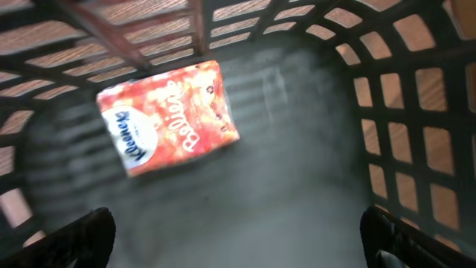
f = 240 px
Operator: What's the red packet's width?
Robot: 0.069 metres
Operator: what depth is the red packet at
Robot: 0.141 metres
